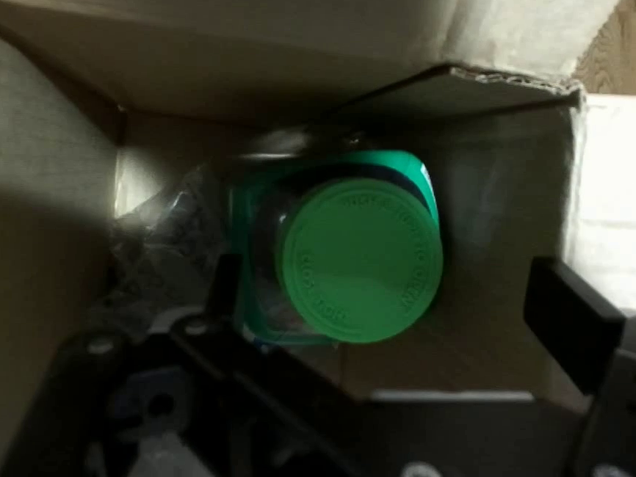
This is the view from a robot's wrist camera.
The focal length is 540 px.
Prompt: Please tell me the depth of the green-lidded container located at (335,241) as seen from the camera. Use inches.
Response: about 7.2 inches

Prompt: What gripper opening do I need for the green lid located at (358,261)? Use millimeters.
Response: about 58 millimeters

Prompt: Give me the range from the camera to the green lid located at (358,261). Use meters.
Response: about 0.186 meters

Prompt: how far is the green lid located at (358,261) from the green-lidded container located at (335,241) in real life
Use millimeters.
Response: about 11 millimeters

